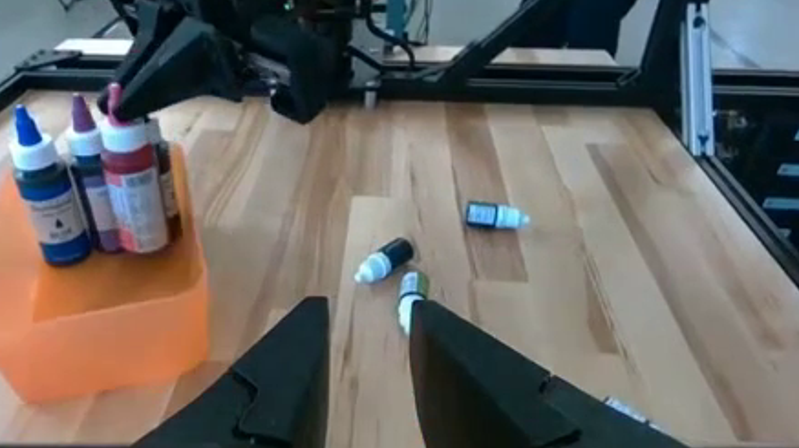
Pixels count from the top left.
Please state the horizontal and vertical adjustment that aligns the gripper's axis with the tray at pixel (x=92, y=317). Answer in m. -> 0.131m left and 0.093m down
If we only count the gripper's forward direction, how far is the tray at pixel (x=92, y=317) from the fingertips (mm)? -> 176mm
